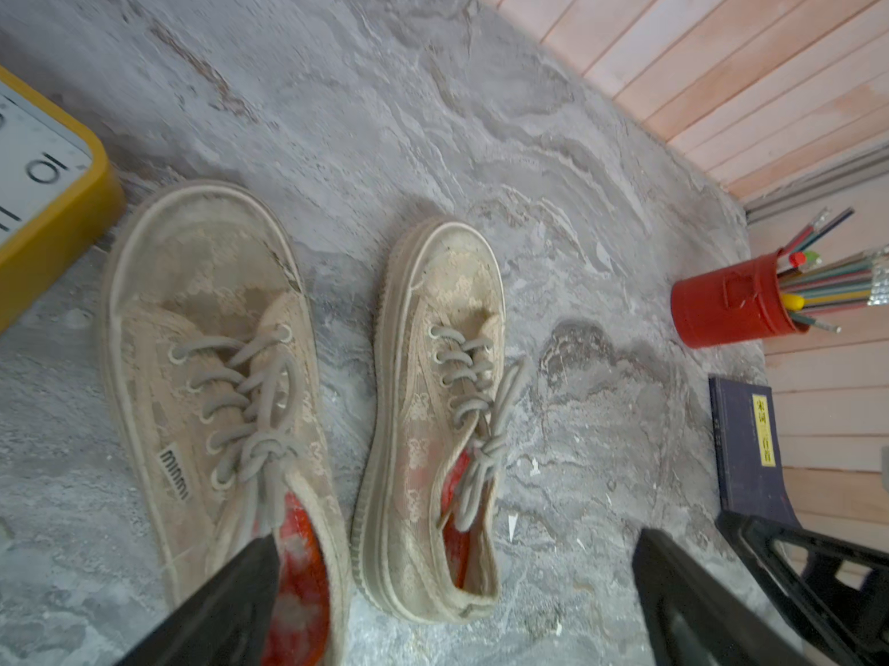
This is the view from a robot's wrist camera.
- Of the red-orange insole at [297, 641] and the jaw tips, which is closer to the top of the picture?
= the jaw tips
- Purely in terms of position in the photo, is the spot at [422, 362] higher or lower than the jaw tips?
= higher
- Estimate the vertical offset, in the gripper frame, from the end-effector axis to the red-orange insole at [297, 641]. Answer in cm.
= down by 8.8
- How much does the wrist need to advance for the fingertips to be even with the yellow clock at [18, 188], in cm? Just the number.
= 11.2
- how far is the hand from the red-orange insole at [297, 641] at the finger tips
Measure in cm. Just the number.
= 11.2
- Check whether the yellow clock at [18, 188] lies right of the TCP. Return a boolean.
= false
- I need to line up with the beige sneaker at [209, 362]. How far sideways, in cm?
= left by 11.1
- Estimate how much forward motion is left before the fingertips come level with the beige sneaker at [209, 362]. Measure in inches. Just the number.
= 3.4
